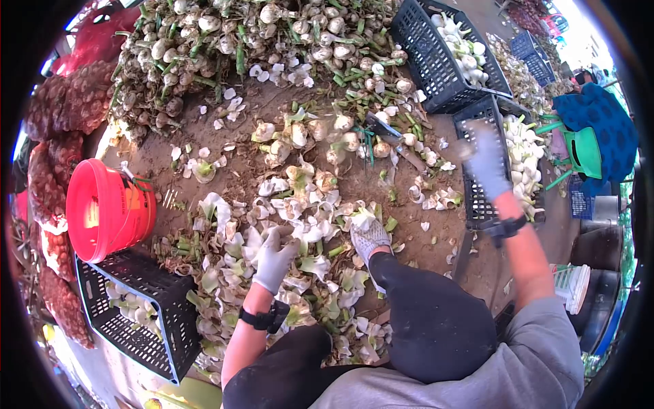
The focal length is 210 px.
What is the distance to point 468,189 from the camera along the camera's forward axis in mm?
594

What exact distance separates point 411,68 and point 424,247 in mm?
611

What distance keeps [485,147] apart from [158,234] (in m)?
0.841

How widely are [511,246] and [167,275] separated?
2.659 ft

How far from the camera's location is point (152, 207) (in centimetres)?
43.8

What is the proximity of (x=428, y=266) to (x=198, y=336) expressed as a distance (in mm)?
761

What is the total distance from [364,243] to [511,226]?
14.13 inches

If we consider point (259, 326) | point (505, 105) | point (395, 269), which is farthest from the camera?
point (505, 105)

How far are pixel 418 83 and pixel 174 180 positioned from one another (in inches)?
32.34

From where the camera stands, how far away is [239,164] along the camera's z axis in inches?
20.53

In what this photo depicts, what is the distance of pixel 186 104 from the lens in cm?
46.6

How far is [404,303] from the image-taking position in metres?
0.260

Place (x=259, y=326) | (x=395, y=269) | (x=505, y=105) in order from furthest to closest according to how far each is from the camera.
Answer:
1. (x=505, y=105)
2. (x=395, y=269)
3. (x=259, y=326)

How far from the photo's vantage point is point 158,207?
18.48 inches

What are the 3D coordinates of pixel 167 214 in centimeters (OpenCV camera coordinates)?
(-47.4, 0.6, 48.0)

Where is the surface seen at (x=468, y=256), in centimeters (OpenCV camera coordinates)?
(49.8, 16.0, 61.9)

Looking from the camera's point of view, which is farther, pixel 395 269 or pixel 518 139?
pixel 518 139

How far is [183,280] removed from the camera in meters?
0.428

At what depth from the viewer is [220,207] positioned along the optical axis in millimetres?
482

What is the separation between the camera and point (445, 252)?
2.016 ft

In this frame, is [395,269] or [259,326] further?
[395,269]

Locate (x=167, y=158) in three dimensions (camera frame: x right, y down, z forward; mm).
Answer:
(-478, -160, 467)
